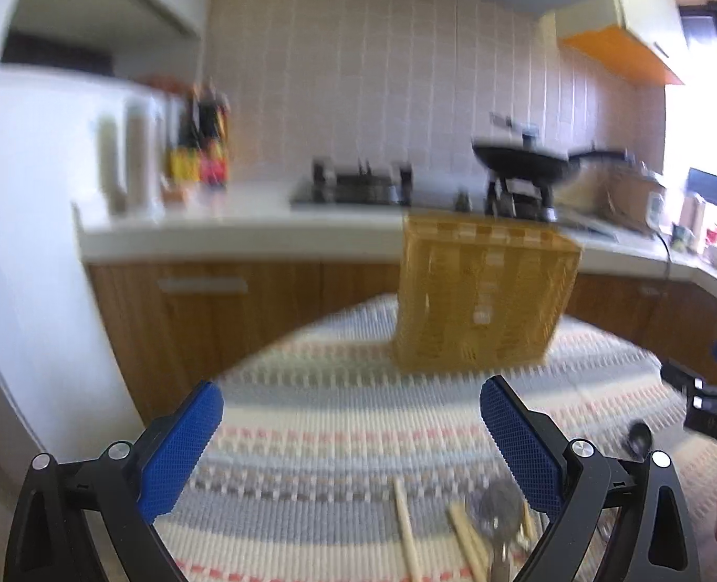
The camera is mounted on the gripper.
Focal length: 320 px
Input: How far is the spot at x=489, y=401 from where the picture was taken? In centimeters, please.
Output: 10.1
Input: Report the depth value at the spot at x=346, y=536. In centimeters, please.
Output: 16.6
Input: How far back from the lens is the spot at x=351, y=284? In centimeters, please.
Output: 45.7
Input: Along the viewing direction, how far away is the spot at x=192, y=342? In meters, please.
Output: 0.476
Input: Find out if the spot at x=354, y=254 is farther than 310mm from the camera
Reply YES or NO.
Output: YES
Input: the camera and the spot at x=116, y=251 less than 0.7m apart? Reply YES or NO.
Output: YES
